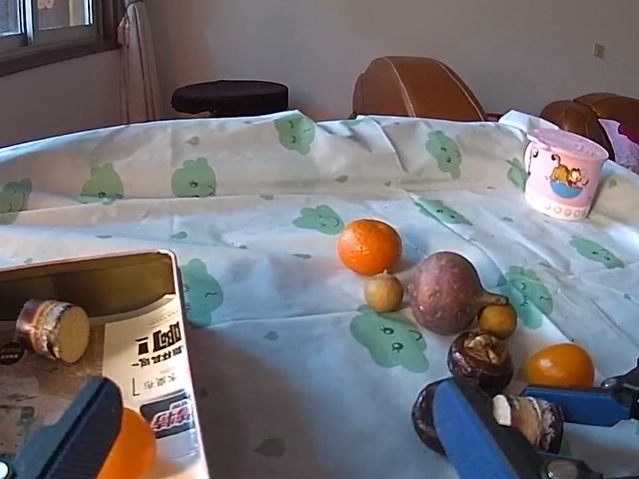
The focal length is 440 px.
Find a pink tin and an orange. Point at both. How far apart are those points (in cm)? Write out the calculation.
Pink tin: pixel (562, 164), depth ≈ 38.1 cm
Orange: pixel (368, 248), depth ≈ 29.0 cm
Difference across the image ≈ 26.1 cm
Depth difference = 38.1 − 29.0 = 9.1 cm
Distance = √(difference across the image² + depth difference²) = √(26.1² + 9.1²) = 27.6 cm
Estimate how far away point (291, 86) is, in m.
2.394
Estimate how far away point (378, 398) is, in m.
0.207
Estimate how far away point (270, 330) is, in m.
0.252
